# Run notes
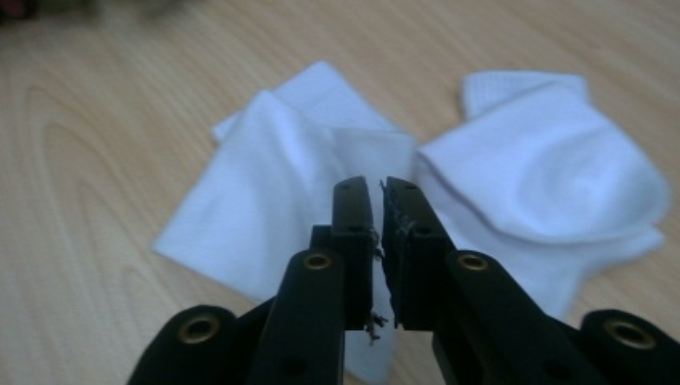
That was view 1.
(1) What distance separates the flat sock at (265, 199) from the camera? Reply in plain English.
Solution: 14.8 cm.
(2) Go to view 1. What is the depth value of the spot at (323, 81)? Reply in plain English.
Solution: That's 18.8 cm.
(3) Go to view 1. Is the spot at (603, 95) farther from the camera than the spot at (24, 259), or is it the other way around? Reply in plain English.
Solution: I'd go with the spot at (603, 95).
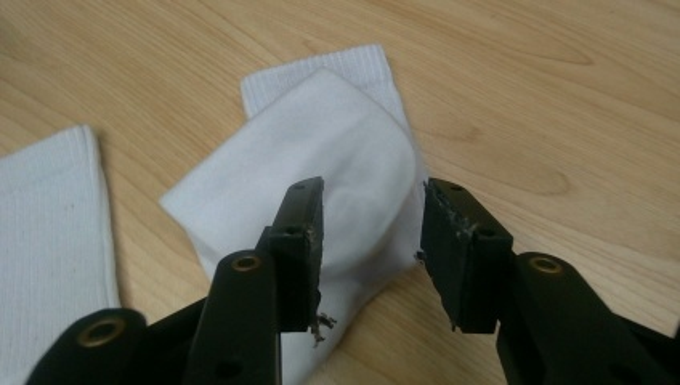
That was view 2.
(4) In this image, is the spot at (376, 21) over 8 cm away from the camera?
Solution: yes
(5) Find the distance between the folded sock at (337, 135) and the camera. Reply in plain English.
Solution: It's roughly 11.4 cm from the lens.
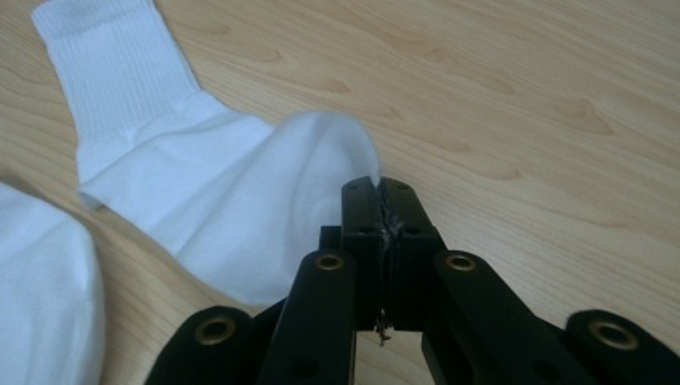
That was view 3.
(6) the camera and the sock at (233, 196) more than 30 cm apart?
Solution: no
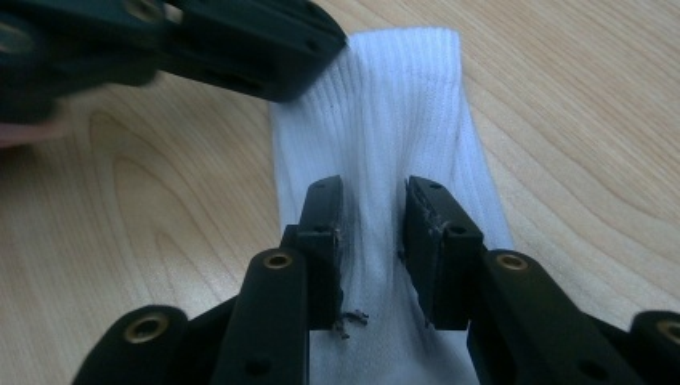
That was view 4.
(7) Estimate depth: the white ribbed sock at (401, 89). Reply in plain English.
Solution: 10.7 cm from the camera.
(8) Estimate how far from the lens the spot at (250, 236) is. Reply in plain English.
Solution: It's about 11.9 cm away.
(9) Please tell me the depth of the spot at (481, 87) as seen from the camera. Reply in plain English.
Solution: It's roughly 13.1 cm from the lens.
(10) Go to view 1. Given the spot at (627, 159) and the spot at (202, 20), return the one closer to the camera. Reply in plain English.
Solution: I'd say the spot at (627, 159).
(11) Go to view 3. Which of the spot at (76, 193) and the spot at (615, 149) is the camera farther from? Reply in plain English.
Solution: The spot at (615, 149) is further away.
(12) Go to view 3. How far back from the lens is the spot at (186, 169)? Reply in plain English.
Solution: It's 19.0 cm away.
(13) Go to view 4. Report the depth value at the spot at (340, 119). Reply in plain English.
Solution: Close to 10.8 cm.
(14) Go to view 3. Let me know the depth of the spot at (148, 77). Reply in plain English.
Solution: Estimated at 21.5 cm.
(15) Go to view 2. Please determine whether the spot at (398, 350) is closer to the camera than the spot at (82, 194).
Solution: yes
